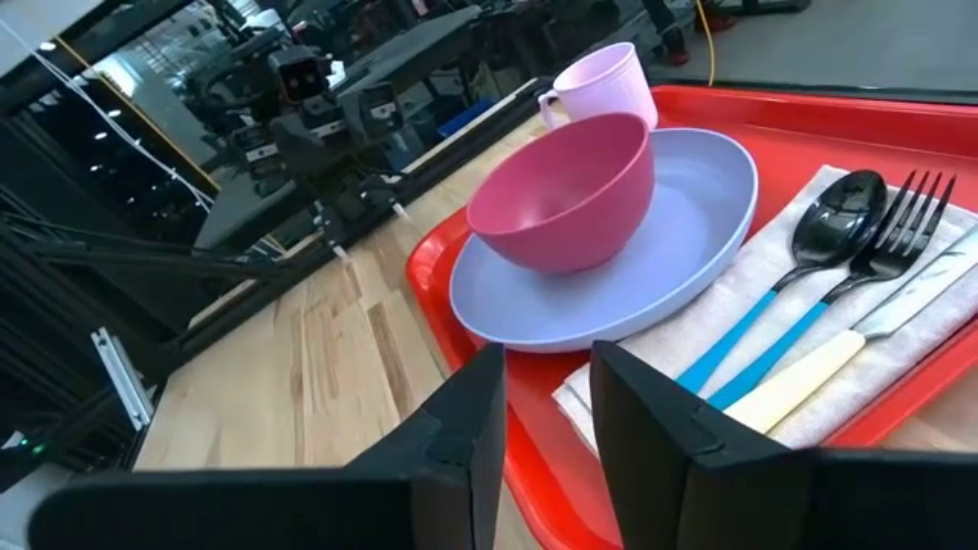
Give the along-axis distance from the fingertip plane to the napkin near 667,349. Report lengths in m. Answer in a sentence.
The napkin near 667,349 lies ahead of the gripper tips, along the gripper axis, by 0.167 meters.

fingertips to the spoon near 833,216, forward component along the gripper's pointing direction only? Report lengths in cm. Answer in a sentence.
Projected onto the approach axis, the distance from the fingertips to the spoon near 833,216 comes to 18.4 centimeters.

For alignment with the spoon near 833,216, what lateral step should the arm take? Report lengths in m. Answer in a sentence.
For the fingers to line up with the spoon near 833,216, the hand should shift 0.186 meters right.

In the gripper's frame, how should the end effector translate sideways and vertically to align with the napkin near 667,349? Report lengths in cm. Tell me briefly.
Move 9.3 centimeters right and 8.9 centimeters down.

